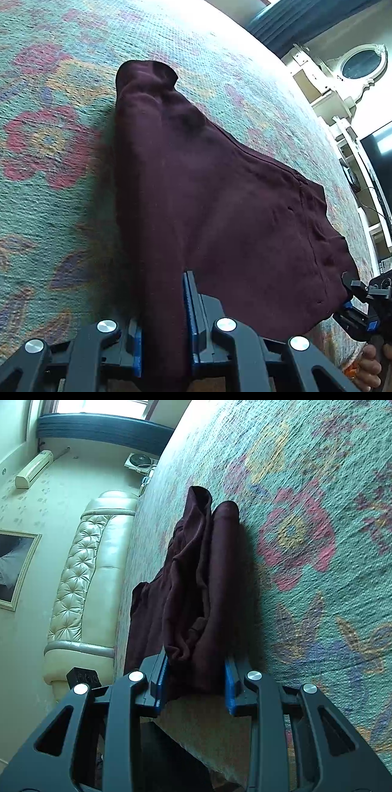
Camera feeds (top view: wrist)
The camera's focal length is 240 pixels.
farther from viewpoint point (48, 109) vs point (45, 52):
Point (45, 52)
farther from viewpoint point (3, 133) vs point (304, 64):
Point (304, 64)
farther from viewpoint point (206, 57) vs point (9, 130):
Point (206, 57)
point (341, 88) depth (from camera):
2.010 m
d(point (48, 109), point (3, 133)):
0.041 m
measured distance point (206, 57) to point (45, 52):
0.326 m
